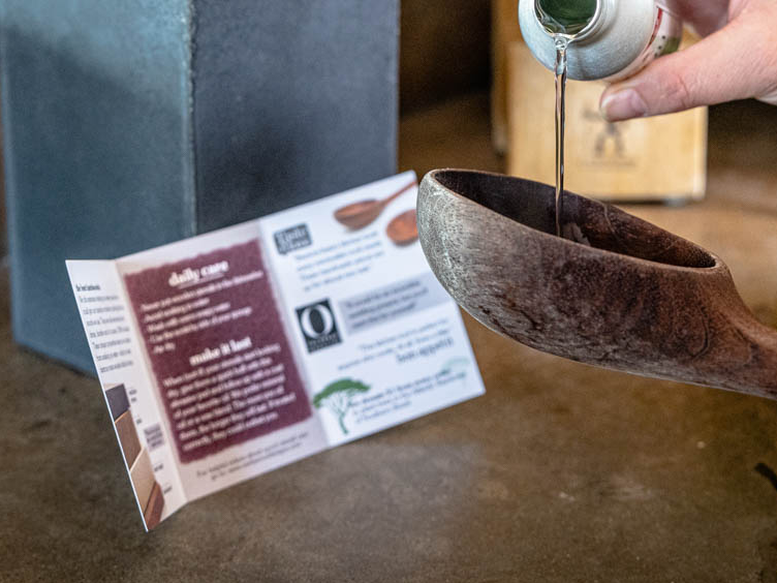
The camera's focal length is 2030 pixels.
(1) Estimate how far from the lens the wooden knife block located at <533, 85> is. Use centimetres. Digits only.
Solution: 109.4
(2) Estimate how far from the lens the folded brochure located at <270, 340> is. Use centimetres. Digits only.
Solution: 84.4
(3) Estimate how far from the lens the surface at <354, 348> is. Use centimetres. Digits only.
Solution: 86.3
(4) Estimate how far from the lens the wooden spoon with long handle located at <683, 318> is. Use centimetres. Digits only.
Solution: 71.4
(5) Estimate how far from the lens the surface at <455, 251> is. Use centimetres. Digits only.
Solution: 69.7
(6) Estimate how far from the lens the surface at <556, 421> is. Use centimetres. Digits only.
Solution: 88.5
